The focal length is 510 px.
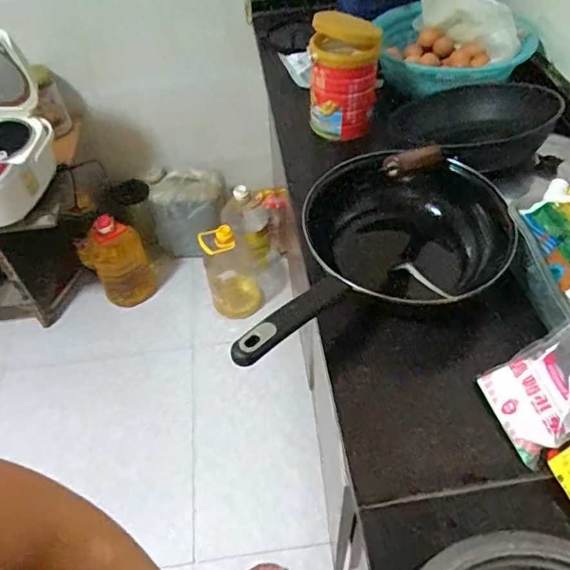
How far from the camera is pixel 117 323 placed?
1.718m

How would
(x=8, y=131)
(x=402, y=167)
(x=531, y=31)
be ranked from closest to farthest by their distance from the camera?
(x=402, y=167) < (x=531, y=31) < (x=8, y=131)

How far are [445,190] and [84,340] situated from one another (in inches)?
51.80

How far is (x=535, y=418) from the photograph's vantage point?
600 millimetres

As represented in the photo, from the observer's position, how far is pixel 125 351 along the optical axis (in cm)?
166.3

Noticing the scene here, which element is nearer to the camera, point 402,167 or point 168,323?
point 402,167

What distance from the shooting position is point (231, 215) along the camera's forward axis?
159.1cm

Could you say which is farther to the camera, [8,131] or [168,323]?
[168,323]

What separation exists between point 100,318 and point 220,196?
588 mm

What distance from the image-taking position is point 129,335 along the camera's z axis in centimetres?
169.3

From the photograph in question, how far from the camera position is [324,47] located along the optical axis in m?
0.912

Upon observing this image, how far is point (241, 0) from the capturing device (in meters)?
1.278

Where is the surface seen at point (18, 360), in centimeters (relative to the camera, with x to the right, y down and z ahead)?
(-88.4, 24.9, 169.0)

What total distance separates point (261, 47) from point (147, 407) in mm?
1168

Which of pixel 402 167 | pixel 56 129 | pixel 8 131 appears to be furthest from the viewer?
pixel 56 129

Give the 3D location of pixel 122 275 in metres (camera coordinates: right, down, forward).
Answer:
(-0.547, -0.034, 1.693)

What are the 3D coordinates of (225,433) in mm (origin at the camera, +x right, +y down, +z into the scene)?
(-175, 429, 1505)

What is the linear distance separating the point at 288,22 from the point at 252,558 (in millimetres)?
1463

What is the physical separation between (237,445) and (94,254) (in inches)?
29.98

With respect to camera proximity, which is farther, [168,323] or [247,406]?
[168,323]

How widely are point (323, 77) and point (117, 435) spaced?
1190 mm

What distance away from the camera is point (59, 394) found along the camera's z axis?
1.618m

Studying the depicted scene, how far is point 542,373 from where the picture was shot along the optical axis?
0.613m
